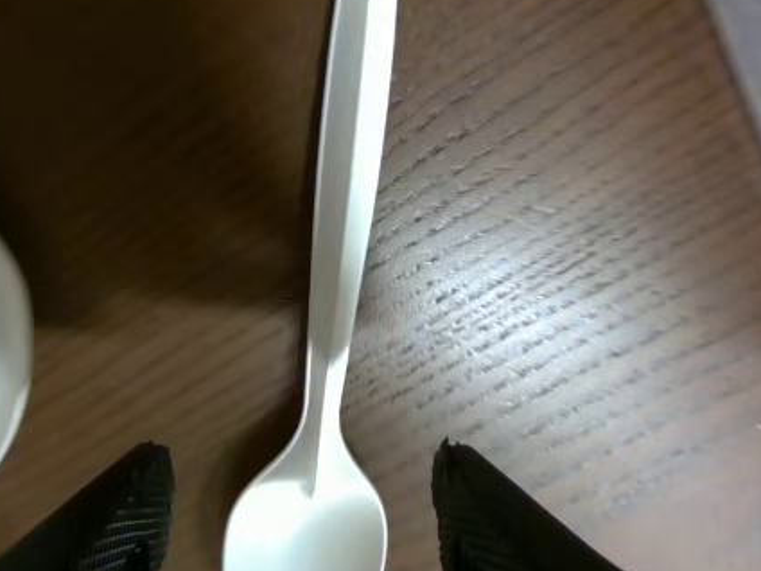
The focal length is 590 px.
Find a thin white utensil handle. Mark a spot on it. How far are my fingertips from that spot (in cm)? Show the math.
Where the fingertips would meet: pixel (290, 475), depth ~ 9.5 cm
Thin white utensil handle: pixel (358, 78), depth ~ 10.2 cm
Ahead = object depth - fingertip depth = 10.2 - 9.5 = 0.7 cm
Right of the fingertips ~ 1.2 cm
Down from the fingertips ~ -6.7 cm
Straight-line distance = sqrt(ahead**2 + right**2 + down**2) = sqrt(0.7**2 + 1.2**2 + (-6.7)**2) = 6.8 cm
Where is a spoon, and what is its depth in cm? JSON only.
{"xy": [306, 537], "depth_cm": 13.7}
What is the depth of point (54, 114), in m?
0.102
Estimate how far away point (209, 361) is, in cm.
12.3
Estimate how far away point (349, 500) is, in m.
0.136
